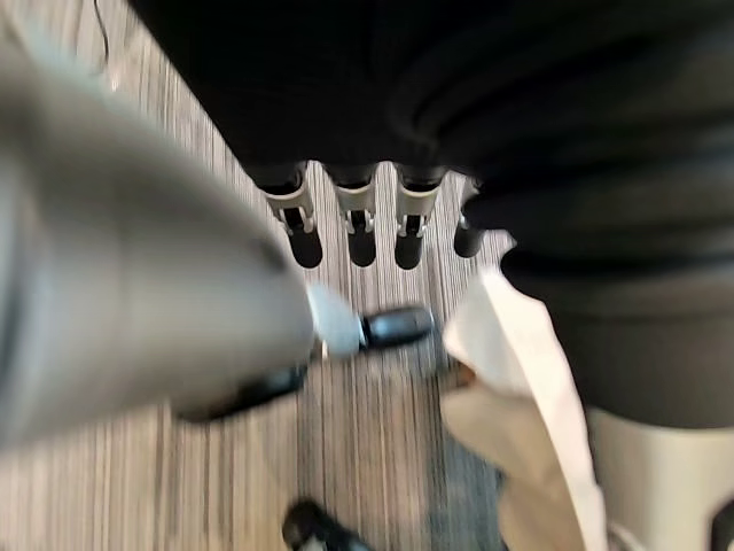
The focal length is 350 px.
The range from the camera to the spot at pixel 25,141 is 3.3in.
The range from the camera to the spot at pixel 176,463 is 22.8in.
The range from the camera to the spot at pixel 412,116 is 2.7in.
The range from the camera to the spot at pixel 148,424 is 23.5in.
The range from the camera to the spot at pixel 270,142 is 3.4in.
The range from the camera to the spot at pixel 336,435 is 23.1in.
